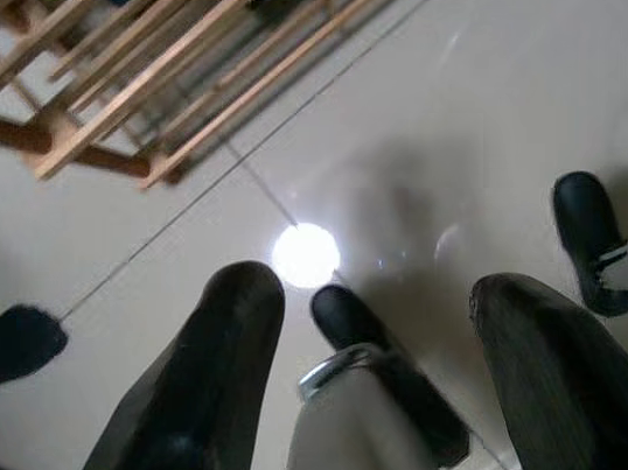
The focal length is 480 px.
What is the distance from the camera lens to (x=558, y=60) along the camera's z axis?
62.1cm

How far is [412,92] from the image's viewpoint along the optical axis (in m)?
0.642

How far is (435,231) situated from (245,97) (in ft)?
1.031

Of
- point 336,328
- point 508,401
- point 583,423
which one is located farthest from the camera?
point 336,328

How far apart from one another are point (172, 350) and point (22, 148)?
0.348 meters

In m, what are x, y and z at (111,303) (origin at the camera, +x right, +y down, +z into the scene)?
(-0.292, 0.100, 0.699)

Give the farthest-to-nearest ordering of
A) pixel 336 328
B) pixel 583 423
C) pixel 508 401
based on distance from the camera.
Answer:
pixel 336 328, pixel 508 401, pixel 583 423

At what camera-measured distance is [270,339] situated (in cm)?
9.3

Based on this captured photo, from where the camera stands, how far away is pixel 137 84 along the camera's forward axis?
38.5 cm

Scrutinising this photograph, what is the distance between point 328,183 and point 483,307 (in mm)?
574

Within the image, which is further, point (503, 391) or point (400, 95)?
point (400, 95)

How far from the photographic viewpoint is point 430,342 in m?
0.653

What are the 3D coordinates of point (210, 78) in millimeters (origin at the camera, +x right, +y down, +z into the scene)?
(-140, -213, 659)

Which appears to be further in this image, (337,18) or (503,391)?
(337,18)

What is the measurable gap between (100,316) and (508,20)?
702 millimetres

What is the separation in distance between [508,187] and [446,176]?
8.4cm

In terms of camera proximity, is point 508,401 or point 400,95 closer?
point 508,401

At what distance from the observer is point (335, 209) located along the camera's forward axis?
667mm

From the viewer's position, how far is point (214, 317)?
0.075m

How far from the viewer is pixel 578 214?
54.6 centimetres

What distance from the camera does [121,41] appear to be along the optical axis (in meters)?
0.394

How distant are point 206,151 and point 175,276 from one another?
184 millimetres

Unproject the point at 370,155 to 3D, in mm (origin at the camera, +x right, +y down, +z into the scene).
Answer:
(78, -109, 655)
